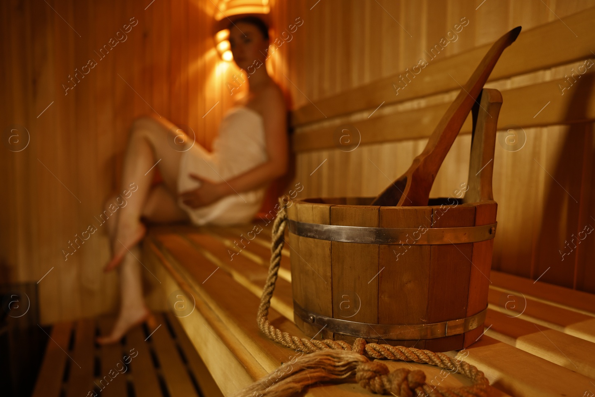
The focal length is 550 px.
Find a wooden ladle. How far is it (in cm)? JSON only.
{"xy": [442, 135], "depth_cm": 72.5}
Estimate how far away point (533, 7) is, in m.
0.956
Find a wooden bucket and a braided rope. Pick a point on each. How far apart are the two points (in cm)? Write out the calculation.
Wooden bucket: at (399, 262), depth ≈ 61.3 cm
Braided rope: at (373, 351), depth ≈ 62.3 cm
Gap in the image plane ≈ 10.5 cm
Depth gap = 62.3 − 61.3 = 1.0 cm
Straight-line distance = √(gap in the image plane² + depth gap²) = √(10.5² + 1.0²) = 10.5 cm
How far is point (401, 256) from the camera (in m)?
0.610
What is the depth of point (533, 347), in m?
0.663
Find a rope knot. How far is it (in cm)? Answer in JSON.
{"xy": [388, 379], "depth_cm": 55.9}
